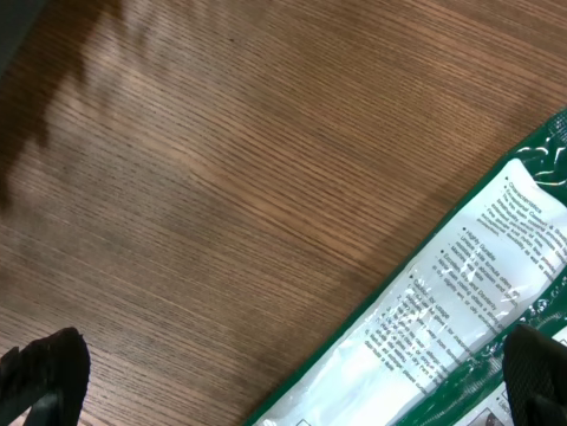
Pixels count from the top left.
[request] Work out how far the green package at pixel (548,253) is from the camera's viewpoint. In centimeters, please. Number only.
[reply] 17.8
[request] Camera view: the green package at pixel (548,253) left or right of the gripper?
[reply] right
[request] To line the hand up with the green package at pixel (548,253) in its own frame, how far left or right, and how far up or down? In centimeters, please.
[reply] right 11.5, down 2.3
